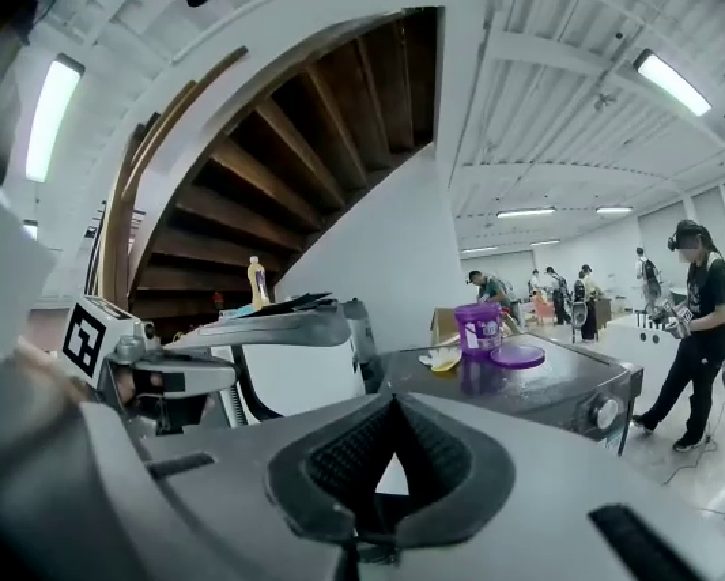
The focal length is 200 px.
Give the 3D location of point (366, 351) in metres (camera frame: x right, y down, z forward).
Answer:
(0.023, 0.427, 1.408)

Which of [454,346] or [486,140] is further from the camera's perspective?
[486,140]

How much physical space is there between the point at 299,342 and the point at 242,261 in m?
1.22

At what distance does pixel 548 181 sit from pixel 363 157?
9.960 ft

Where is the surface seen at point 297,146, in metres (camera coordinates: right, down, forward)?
(-0.380, -0.789, 1.004)

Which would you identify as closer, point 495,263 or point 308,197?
point 308,197

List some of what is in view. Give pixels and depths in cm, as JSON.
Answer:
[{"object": "washing machine", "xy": [551, 389], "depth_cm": 28.1}, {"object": "purple bucket", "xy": [480, 329], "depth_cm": 57.7}]

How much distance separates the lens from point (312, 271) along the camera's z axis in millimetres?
1871

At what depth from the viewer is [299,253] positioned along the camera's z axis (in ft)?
6.23

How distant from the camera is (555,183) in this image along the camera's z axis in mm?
2243

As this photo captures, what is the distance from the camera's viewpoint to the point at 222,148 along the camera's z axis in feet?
2.52

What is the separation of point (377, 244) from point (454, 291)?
31.35 inches

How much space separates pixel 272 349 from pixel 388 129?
5.571ft

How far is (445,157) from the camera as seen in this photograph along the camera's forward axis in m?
1.69

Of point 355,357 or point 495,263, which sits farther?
point 495,263

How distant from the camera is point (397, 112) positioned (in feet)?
3.91

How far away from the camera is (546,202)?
9.527 feet

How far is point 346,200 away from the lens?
5.886 feet
